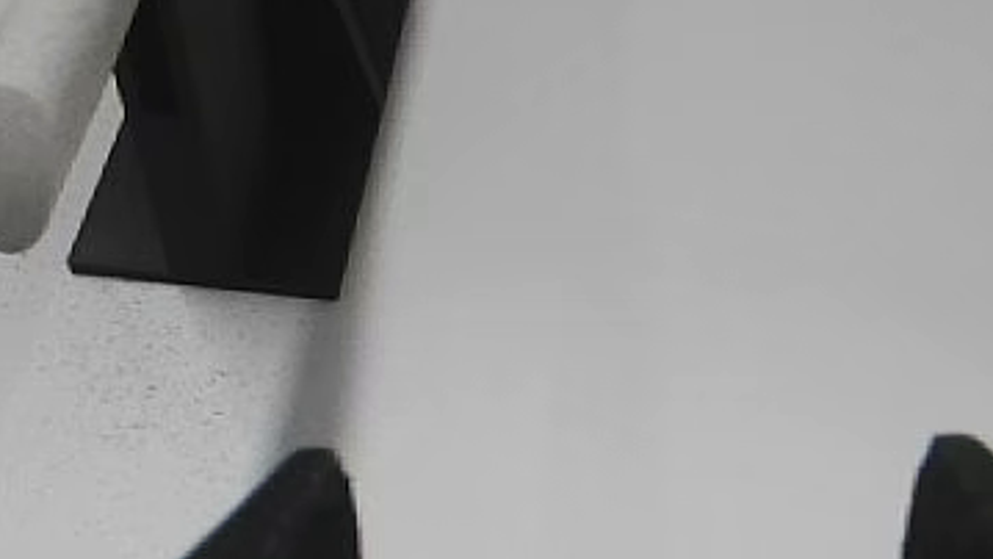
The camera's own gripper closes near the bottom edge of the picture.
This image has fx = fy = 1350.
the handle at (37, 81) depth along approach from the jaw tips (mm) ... 146
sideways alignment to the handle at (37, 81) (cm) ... 11 left
